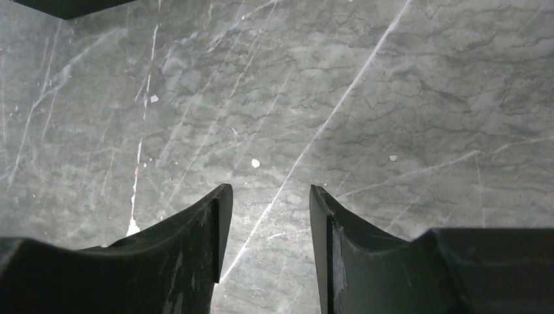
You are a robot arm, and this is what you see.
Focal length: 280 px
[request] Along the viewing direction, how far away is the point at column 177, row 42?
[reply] 23.6 centimetres
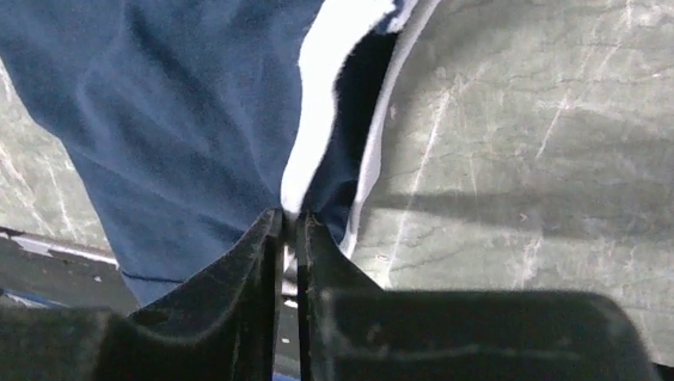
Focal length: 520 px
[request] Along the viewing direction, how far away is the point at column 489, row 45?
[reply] 10.9 centimetres
